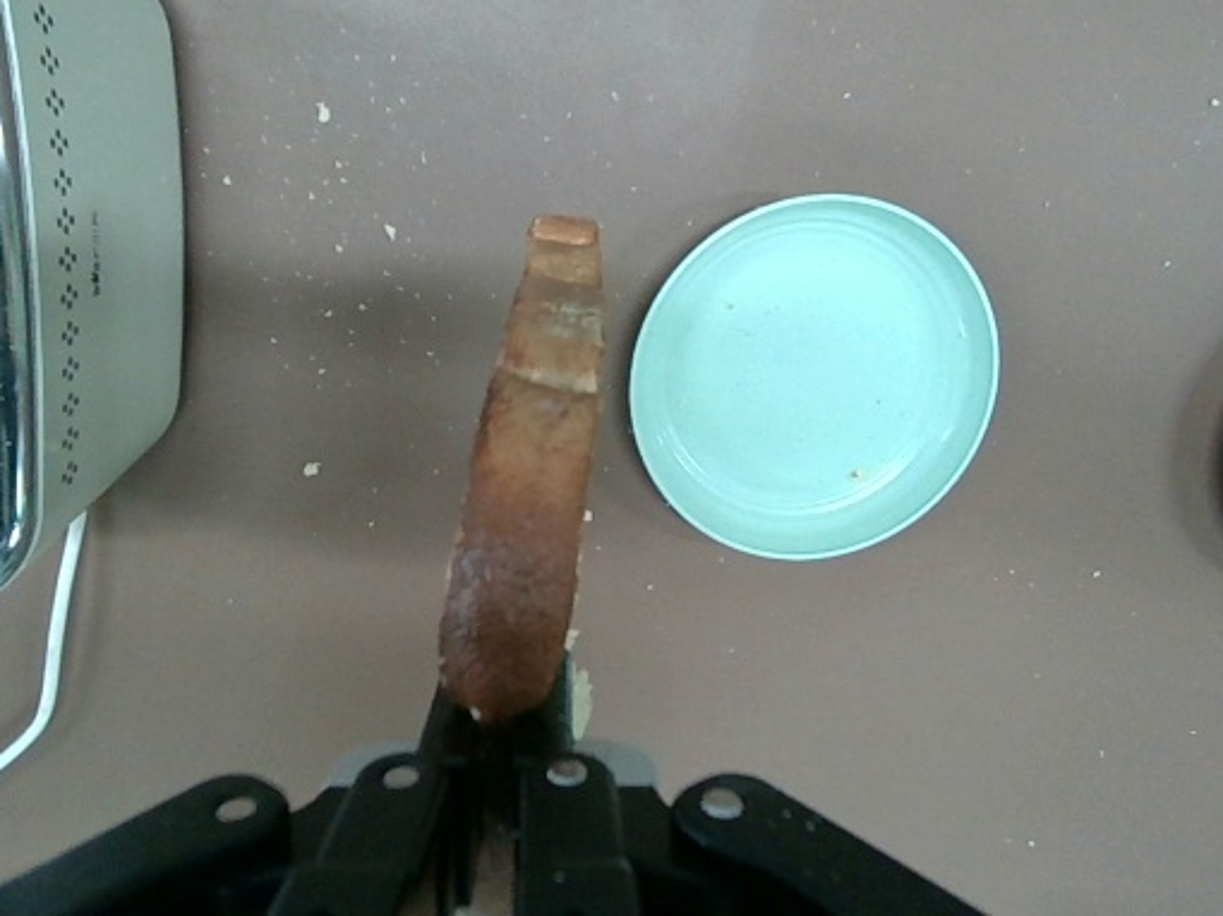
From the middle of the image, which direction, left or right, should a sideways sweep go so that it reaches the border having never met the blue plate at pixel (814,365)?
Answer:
left
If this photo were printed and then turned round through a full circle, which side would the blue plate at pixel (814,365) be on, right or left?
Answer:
right
